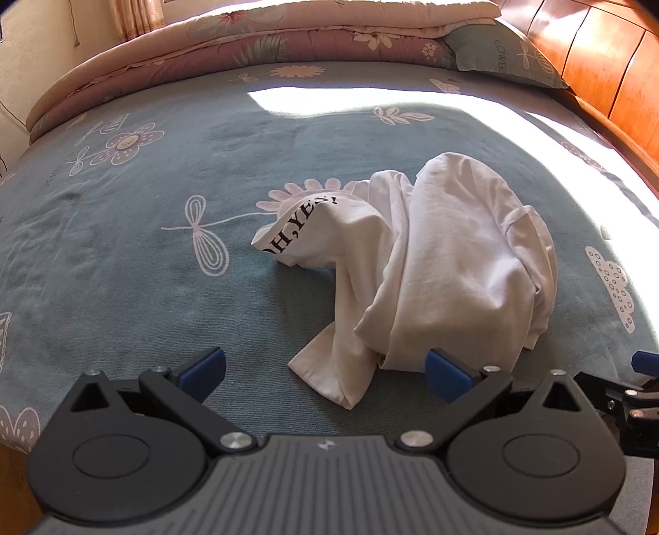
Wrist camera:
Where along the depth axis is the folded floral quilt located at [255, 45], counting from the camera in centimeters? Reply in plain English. Close to 72.1 cm.
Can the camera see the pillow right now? Yep
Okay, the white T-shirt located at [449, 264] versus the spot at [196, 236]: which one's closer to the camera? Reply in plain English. I'd say the white T-shirt located at [449, 264].
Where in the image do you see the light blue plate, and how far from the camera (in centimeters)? This image doesn't seem to have a light blue plate in it.
